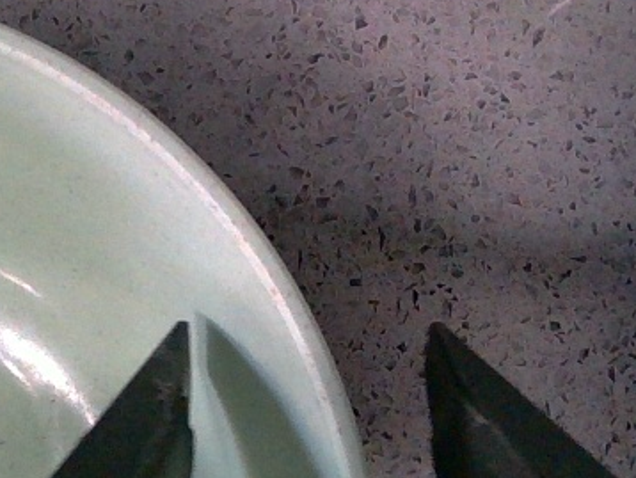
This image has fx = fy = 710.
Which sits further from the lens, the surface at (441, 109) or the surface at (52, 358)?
surface at (441, 109)

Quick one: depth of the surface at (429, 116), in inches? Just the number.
5.7

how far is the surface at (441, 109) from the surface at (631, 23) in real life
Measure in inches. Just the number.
2.0

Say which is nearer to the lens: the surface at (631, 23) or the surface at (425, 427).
surface at (425, 427)

